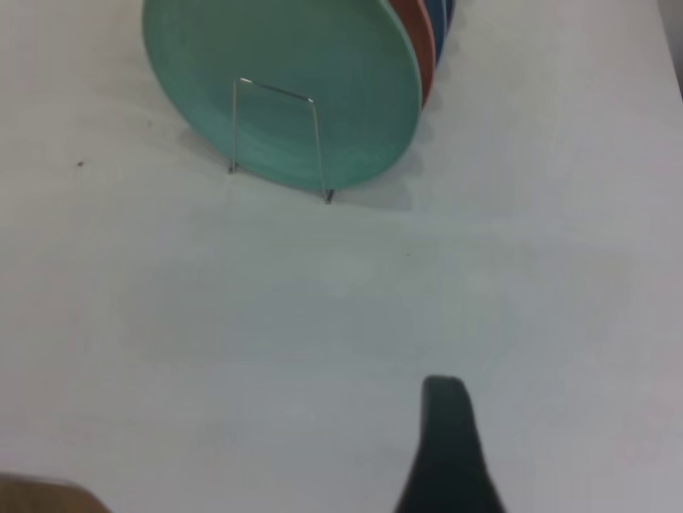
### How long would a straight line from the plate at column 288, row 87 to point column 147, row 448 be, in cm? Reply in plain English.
About 27.4 cm.

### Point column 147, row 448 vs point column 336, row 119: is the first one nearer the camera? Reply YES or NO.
YES

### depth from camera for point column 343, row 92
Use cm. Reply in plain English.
Point column 343, row 92 sits about 47.8 cm away.

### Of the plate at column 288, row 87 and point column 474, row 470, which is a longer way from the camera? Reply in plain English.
The plate at column 288, row 87 is the farther one.

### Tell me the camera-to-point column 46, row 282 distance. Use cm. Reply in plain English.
It's roughly 47.1 cm from the lens.

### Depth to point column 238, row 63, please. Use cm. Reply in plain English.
48.7 cm, roughly.

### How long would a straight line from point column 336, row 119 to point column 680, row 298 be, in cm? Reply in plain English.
~29.2 cm

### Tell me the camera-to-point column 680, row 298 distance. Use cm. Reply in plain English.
It's 49.2 cm away.

